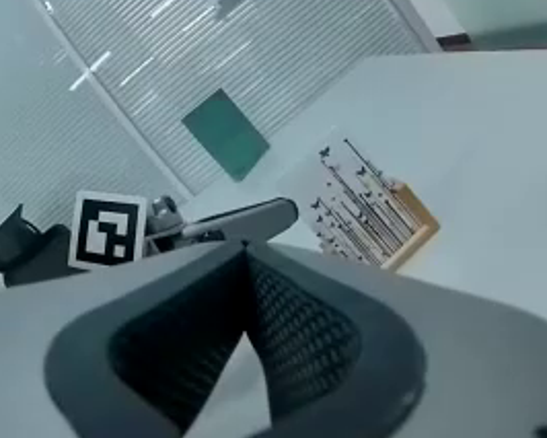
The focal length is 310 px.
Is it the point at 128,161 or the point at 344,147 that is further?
the point at 128,161

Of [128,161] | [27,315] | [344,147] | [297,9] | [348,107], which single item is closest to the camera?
[27,315]

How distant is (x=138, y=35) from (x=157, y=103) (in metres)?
0.267

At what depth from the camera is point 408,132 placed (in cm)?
46.8

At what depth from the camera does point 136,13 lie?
0.881 m

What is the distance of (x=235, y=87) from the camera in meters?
1.040

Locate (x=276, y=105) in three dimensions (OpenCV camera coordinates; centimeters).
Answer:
(1.4, -40.6, 108.2)

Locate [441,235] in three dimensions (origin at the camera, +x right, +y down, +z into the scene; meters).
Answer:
(0.164, 0.024, 0.304)

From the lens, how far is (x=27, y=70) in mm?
934

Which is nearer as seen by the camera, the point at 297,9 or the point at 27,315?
the point at 27,315

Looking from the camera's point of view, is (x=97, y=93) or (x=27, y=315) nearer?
(x=27, y=315)

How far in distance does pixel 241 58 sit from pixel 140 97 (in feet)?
1.347

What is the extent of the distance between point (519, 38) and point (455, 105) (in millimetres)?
1953

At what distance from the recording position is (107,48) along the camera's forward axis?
3.053 feet

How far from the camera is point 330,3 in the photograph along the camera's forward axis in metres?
0.925

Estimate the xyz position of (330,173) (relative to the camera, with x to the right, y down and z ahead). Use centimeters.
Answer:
(5.5, -4.2, 30.1)

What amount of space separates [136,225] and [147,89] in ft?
3.178

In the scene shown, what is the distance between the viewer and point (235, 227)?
27.5 centimetres

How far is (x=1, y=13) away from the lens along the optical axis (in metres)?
0.808

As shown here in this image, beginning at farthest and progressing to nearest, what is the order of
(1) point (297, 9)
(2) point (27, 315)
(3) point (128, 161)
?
1. (3) point (128, 161)
2. (1) point (297, 9)
3. (2) point (27, 315)

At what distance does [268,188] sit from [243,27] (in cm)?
62.8

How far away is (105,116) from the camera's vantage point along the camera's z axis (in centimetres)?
104.6

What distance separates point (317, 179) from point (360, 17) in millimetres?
993
